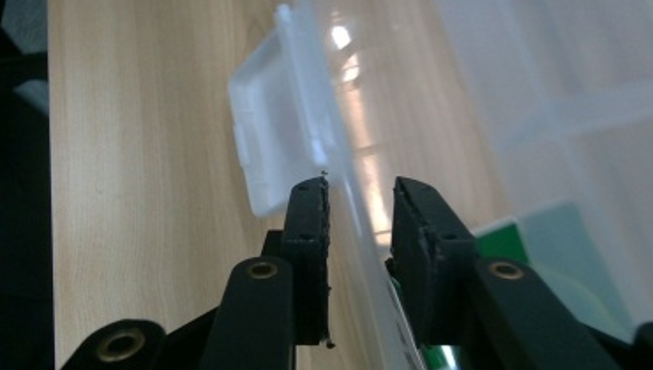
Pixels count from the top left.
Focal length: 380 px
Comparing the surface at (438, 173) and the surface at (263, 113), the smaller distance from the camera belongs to the surface at (263, 113).
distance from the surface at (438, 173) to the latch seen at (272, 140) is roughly 4.4 inches
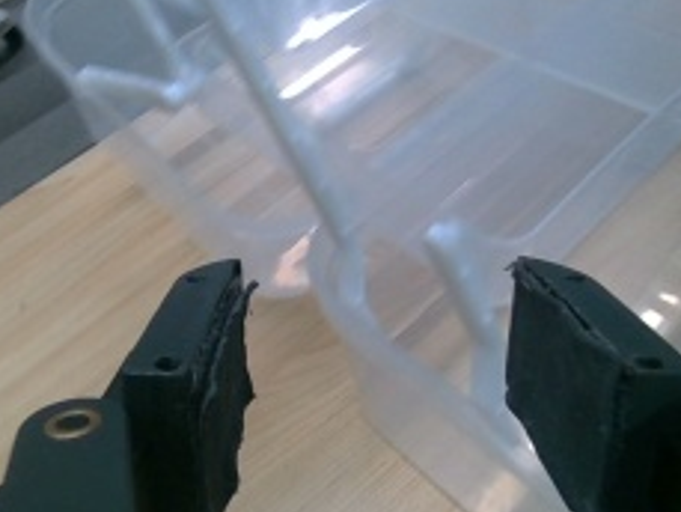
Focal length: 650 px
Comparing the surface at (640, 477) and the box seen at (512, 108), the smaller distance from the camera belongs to the surface at (640, 477).
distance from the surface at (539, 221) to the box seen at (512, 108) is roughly 3.8 inches
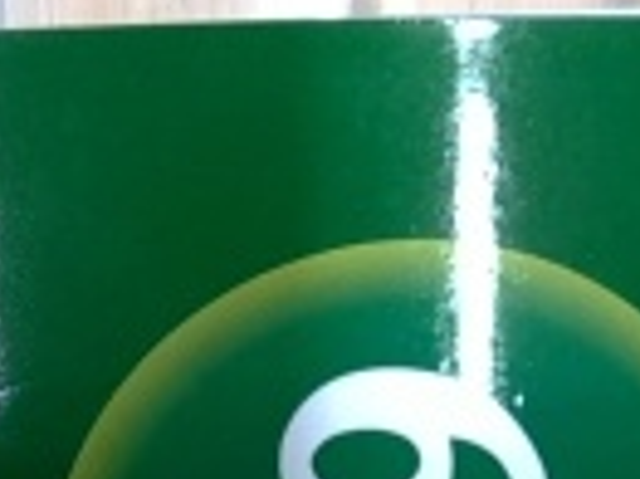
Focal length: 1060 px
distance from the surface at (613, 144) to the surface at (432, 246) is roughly 0.6 inches
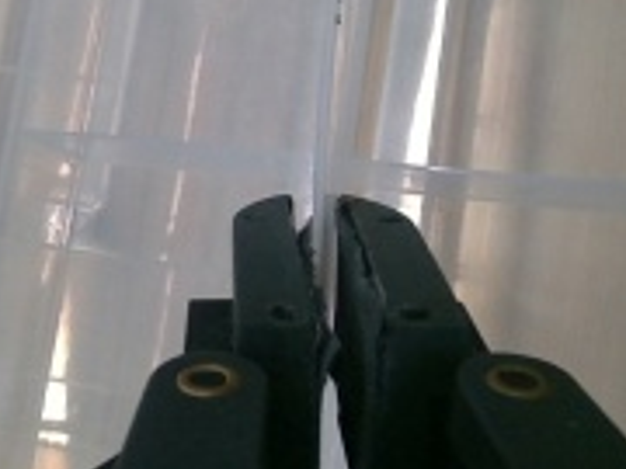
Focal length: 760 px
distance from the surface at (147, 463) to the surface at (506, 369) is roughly 1.4 inches
